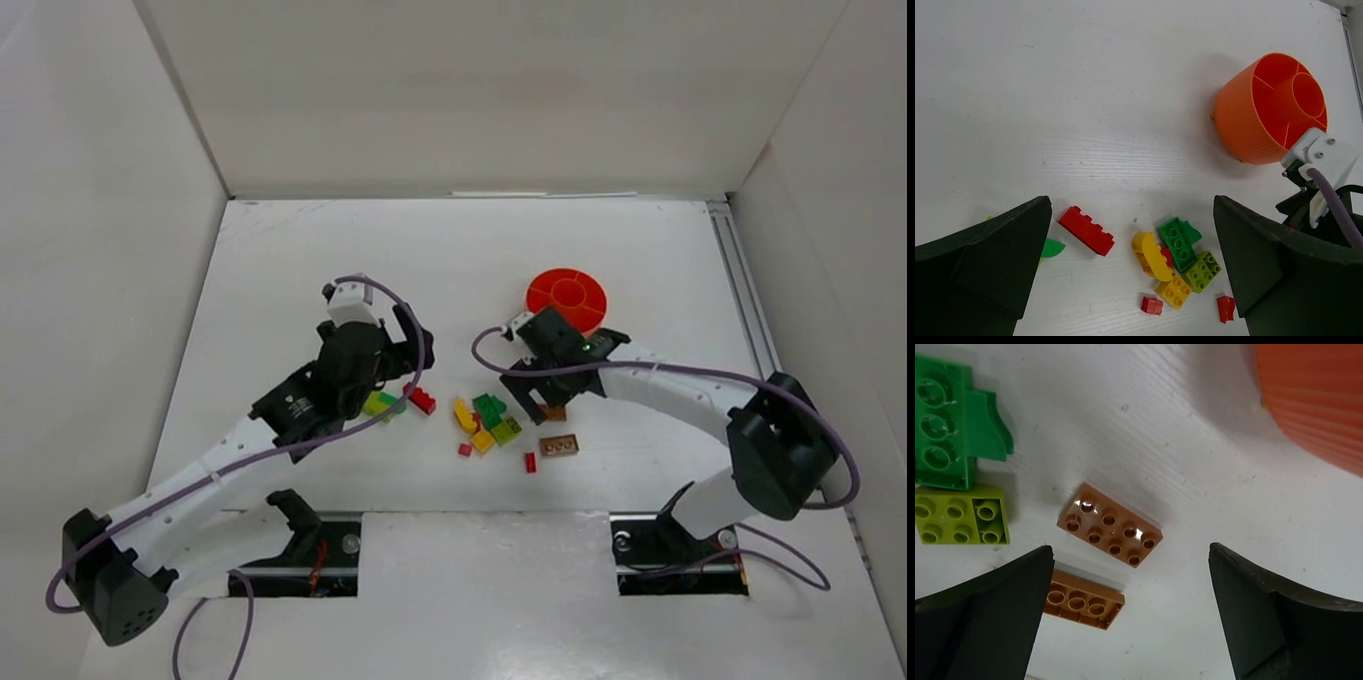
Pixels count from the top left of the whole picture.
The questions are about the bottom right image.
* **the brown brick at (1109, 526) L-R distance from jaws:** 1.4 centimetres to the left
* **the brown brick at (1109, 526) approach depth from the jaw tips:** 2.7 centimetres
